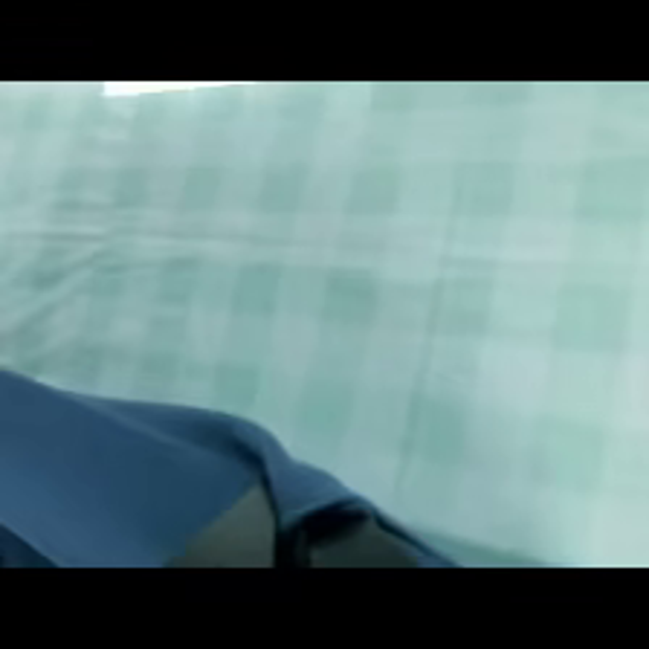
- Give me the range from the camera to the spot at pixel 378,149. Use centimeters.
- Approximately 48.6 centimeters
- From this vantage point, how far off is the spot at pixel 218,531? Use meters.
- Approximately 0.148 meters
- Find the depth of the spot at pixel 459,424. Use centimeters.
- Approximately 41.9 centimeters
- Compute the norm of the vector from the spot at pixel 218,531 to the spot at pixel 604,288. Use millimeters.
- Approximately 330 millimeters
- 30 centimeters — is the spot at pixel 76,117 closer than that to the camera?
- No
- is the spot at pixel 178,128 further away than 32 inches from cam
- No
